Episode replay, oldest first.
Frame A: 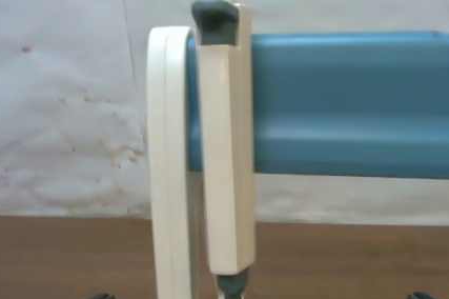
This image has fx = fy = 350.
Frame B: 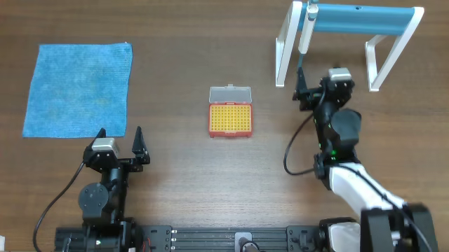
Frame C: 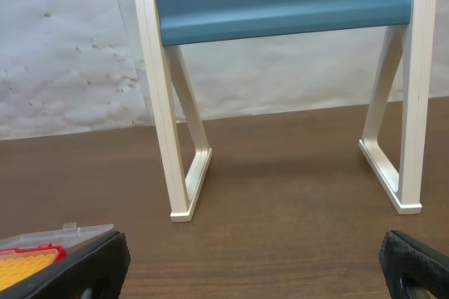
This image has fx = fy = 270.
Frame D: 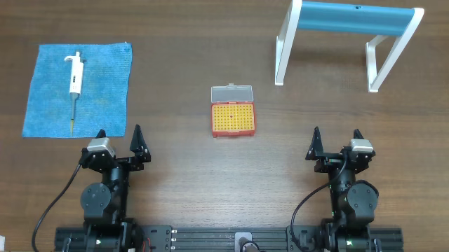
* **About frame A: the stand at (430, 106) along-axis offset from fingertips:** 3.4 inches
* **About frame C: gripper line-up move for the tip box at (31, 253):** 8.3 inches left, then 5.2 inches down
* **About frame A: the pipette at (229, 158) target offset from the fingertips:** 0.6 inches left, then 0.6 inches up, then 2.7 inches forward
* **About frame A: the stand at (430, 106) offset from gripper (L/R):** 3.0 inches right
